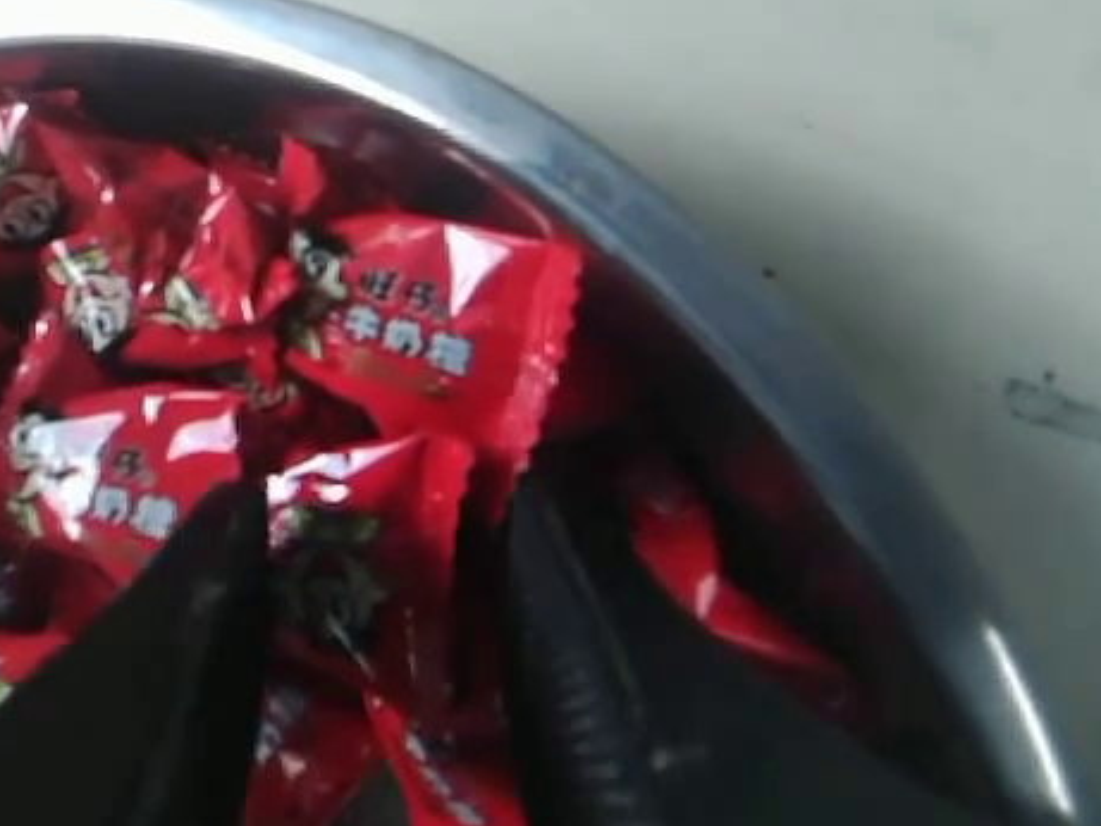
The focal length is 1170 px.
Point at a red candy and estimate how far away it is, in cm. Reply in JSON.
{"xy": [364, 516], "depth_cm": 12.1}
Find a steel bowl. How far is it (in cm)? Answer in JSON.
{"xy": [858, 550], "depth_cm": 9.8}
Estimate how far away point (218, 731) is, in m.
0.090
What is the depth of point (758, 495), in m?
0.114
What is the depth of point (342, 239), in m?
0.129
